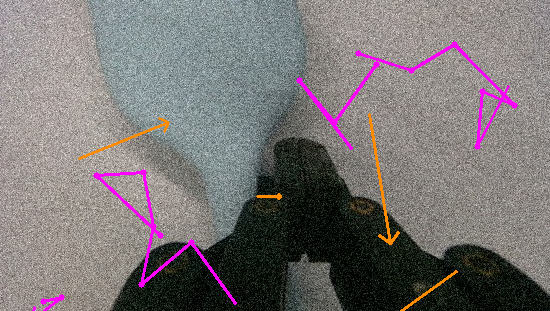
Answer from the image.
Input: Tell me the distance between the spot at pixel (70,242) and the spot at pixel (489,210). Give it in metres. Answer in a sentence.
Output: That's roughly 0.185 meters.
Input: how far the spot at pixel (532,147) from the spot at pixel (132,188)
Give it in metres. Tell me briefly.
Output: Somewhere around 0.183 meters.
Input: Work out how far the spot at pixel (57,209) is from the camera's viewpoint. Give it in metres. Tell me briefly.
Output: 0.120 meters or so.
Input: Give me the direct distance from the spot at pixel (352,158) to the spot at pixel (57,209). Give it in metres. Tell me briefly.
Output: Somewhere around 0.130 meters.
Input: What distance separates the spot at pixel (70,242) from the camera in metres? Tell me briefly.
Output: About 0.119 meters.
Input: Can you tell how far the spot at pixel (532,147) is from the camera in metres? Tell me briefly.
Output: 0.130 meters.
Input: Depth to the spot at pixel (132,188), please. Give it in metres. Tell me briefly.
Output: Roughly 0.123 meters.
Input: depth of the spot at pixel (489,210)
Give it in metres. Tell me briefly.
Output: Somewhere near 0.127 meters.
